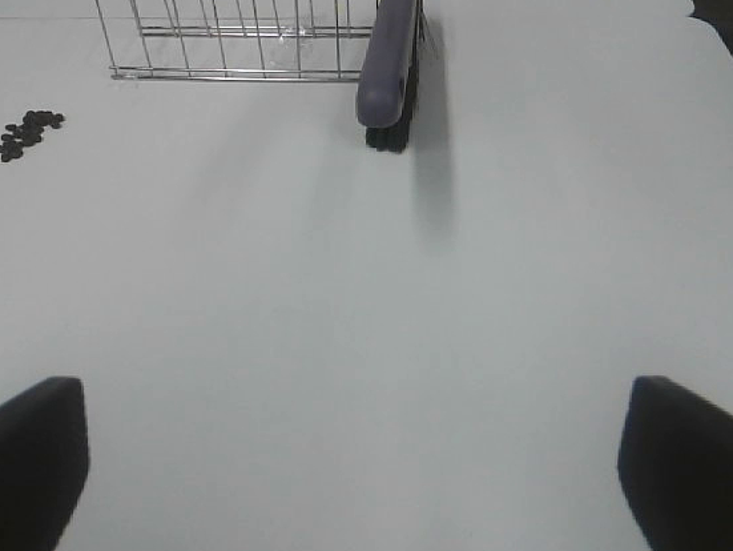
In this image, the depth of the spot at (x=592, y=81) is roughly 0.626 metres.
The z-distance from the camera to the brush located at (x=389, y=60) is 0.418 metres.
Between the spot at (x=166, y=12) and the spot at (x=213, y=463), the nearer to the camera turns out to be the spot at (x=213, y=463).
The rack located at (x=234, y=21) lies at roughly 0.719 metres from the camera.
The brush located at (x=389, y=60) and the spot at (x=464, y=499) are 0.264 metres apart.
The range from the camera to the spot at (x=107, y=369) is 0.422 metres.
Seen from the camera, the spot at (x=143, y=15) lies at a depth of 0.734 metres.
